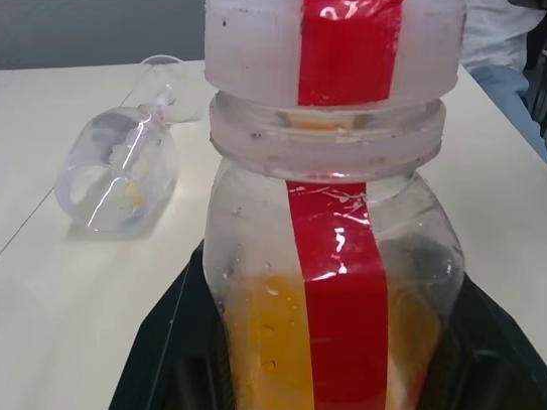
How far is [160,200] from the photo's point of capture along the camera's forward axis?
0.305m

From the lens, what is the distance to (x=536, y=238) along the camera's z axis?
25.0 centimetres

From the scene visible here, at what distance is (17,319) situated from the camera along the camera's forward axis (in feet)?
0.751

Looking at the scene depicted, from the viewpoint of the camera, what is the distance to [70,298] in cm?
23.9

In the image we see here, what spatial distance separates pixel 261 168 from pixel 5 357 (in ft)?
0.723

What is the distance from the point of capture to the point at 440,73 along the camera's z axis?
0.059 meters

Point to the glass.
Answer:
[122, 167]

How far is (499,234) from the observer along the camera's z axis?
255 millimetres

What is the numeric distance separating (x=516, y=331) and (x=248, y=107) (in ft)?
0.184

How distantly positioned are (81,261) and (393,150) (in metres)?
0.252

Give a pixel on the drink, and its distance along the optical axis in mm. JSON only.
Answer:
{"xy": [278, 363], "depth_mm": 63}

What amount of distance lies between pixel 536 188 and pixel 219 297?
30.4cm

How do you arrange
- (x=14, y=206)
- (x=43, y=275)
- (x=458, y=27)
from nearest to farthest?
(x=458, y=27)
(x=43, y=275)
(x=14, y=206)

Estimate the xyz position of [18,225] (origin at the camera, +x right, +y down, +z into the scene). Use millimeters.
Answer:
(-188, 15, 296)

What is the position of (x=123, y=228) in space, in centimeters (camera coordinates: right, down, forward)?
(-10.4, 1.6, 28.1)

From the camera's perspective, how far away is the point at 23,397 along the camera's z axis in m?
0.192

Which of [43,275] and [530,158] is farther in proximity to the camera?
[530,158]

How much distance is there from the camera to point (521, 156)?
1.066 ft
